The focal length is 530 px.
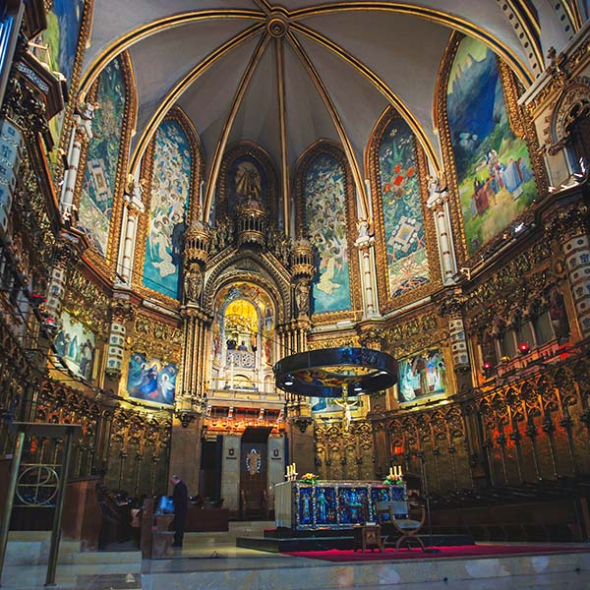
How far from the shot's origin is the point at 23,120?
38.5ft

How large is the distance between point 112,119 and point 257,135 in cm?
913

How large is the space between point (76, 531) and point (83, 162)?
13.1 meters

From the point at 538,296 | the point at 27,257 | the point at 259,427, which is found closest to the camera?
the point at 27,257

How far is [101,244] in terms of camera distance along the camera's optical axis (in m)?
20.0

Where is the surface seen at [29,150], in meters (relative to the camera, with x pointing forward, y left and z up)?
(12.54, 6.27, 3.41)

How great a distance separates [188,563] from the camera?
8.05 metres

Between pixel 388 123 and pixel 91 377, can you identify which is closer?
pixel 91 377

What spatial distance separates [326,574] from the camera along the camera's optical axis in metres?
7.04

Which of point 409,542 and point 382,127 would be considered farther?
point 382,127

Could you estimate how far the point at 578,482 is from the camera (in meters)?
13.2

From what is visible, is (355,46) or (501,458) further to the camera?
(355,46)

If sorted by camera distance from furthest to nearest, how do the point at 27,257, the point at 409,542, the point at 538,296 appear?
1. the point at 538,296
2. the point at 27,257
3. the point at 409,542

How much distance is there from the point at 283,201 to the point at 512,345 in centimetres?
1481

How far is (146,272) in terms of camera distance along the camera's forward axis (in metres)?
22.2

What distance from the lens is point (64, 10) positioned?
15812 mm

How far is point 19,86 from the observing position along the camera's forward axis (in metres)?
11.6

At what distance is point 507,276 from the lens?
58.4 ft

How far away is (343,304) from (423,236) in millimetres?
4947

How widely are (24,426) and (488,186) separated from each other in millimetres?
17805

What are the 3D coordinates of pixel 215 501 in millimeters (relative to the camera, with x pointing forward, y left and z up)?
(20234, 3023, -7905)

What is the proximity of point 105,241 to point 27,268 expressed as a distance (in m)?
6.63

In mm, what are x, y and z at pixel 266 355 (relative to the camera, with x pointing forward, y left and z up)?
(24859, 1315, -2837)
